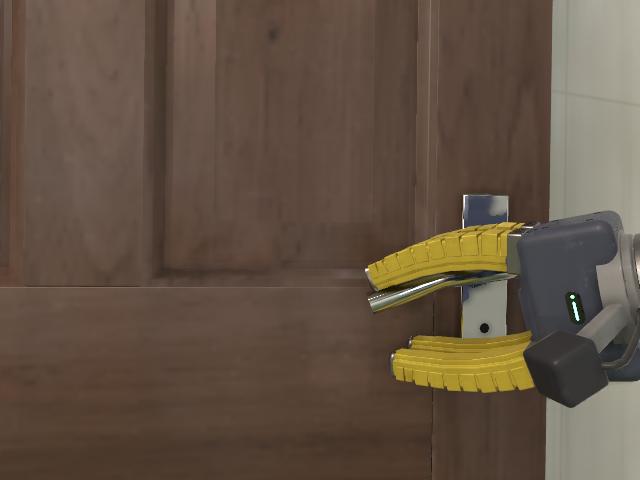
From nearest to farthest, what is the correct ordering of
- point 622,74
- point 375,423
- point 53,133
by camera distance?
point 53,133 < point 375,423 < point 622,74

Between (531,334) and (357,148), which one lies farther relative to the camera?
(357,148)

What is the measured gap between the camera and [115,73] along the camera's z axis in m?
0.39

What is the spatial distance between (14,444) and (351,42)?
417 mm

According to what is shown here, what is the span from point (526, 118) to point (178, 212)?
1.014 ft

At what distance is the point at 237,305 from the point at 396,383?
150 mm

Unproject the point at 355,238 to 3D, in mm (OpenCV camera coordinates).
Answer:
(30, -1, 427)

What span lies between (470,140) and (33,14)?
0.36 meters

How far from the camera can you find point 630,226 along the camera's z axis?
754 mm

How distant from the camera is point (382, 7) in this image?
42.7 cm

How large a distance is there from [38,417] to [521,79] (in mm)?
484

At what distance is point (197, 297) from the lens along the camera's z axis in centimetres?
40.3

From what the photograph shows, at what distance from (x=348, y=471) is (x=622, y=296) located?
0.27 meters

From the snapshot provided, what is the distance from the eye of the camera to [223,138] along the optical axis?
1.341 ft

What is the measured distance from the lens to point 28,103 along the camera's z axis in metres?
0.39

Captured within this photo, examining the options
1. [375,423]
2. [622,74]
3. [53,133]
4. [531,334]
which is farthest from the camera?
[622,74]

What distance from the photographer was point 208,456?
405 mm

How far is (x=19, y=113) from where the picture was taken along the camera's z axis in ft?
1.27

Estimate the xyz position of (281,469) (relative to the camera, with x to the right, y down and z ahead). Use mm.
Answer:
(-32, 189, 413)

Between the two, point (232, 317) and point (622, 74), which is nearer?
point (232, 317)

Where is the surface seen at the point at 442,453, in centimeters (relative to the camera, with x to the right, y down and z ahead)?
(10.5, 18.3, 43.1)

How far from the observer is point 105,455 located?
0.40 meters

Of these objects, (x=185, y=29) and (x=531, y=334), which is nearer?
(x=531, y=334)
